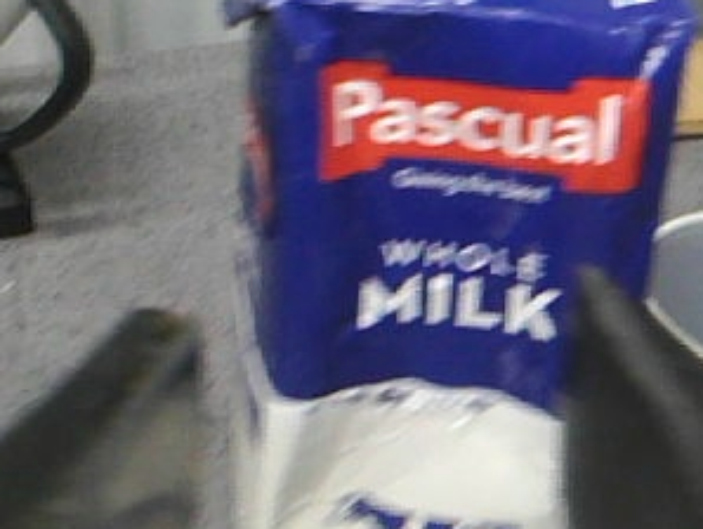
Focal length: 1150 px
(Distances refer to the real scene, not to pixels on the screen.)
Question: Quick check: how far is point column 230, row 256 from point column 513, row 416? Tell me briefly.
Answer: 25.4cm or so.

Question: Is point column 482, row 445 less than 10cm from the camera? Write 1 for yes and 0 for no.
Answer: 0

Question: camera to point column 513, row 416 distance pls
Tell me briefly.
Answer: Around 21.9cm.

